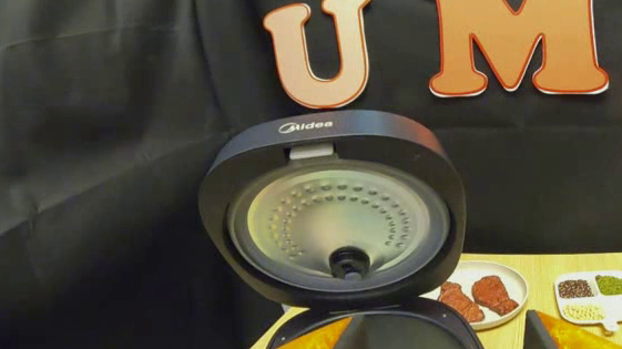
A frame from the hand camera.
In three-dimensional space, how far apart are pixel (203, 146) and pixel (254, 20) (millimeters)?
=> Estimated: 436 millimeters.
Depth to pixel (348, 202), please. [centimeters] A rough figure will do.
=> About 30 centimeters from the camera.
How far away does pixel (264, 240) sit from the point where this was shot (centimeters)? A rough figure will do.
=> Close to 35 centimeters.
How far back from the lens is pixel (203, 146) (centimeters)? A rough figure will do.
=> That's 101 centimeters.
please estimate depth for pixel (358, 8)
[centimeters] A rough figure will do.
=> Estimated at 73 centimeters.
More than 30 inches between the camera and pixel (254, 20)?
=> yes
